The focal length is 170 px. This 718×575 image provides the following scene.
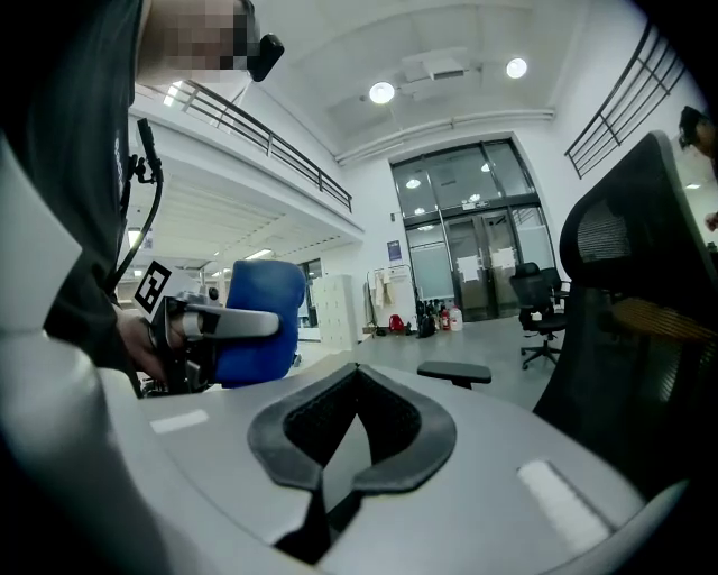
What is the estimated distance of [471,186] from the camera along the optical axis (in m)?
3.271

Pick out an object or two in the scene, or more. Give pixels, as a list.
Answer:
- thin black cable [156,198]
- chair [640,315]

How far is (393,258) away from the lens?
149.24 inches

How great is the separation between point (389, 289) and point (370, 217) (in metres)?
1.836

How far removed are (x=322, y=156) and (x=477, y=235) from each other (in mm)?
3978

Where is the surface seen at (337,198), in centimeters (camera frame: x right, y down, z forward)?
(-51.9, -190.4, 365.5)

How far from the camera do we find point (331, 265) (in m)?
4.500

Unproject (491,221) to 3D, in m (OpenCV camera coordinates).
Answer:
(2.956, -1.318, 3.101)

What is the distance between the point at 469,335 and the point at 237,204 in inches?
170.13

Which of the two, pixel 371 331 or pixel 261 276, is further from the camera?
pixel 371 331

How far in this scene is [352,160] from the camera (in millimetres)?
3949

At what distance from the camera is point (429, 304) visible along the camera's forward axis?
370.8 cm

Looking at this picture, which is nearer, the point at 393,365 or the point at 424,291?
the point at 393,365

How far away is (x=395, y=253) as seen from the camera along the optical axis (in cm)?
377.3

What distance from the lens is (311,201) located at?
2427mm

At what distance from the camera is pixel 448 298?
139.74 inches

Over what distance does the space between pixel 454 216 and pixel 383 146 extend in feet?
8.065

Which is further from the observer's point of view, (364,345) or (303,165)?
(364,345)
